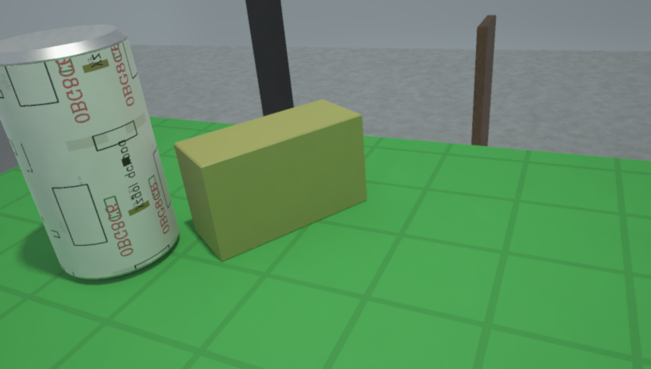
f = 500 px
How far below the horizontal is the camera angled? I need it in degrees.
28°.
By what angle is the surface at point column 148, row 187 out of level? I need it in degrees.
90°.
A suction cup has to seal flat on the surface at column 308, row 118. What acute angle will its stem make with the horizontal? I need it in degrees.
90°.
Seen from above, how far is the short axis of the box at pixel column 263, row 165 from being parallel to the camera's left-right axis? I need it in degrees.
59°.
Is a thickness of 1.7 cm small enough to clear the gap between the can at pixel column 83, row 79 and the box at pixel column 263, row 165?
Nope.
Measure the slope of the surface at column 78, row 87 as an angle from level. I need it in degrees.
90°.
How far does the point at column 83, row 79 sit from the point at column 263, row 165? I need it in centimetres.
9.4 cm.
